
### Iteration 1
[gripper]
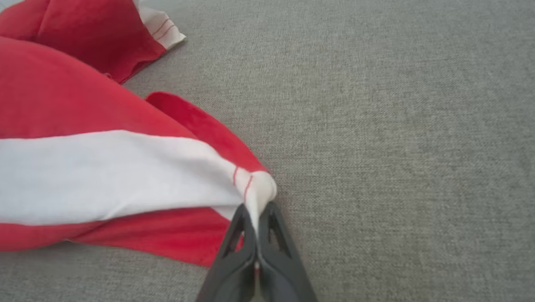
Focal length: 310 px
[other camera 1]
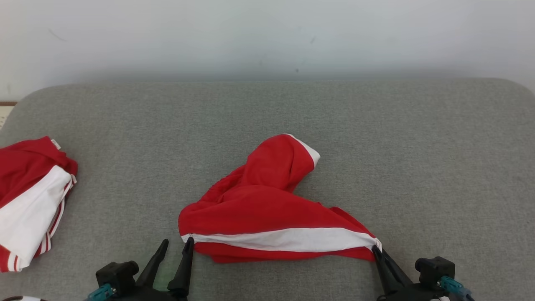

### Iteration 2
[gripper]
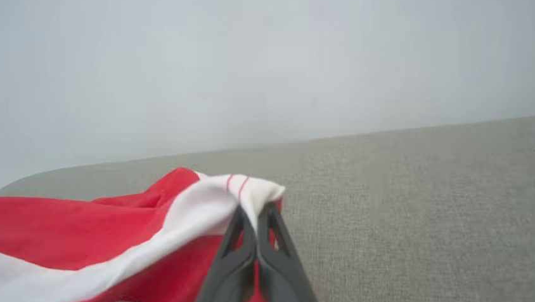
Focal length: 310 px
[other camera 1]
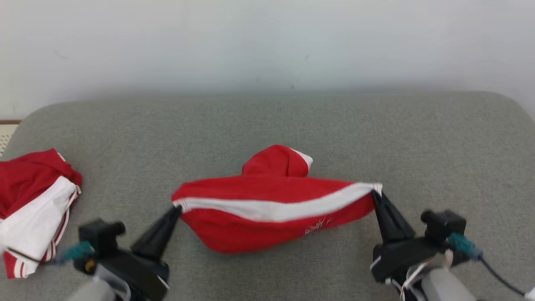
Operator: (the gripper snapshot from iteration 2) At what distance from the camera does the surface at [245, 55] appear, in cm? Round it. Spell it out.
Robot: fifty-four centimetres
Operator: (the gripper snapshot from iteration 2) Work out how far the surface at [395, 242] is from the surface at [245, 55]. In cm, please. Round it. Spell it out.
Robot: forty-one centimetres
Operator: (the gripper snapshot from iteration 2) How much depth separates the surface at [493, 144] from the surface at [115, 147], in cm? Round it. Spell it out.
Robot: thirty-five centimetres
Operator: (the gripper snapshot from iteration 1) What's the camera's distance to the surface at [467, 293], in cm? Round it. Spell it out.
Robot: nine centimetres
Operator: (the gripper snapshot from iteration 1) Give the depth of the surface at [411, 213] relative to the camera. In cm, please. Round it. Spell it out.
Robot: eleven centimetres
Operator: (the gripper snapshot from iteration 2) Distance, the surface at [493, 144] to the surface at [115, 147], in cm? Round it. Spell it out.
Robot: sixty-eight centimetres
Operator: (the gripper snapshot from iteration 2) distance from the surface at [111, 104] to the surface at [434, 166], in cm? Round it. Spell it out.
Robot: sixty centimetres
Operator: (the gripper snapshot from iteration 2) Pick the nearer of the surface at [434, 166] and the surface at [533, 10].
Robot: the surface at [434, 166]
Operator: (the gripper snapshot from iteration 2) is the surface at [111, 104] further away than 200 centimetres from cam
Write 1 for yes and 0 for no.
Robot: 0
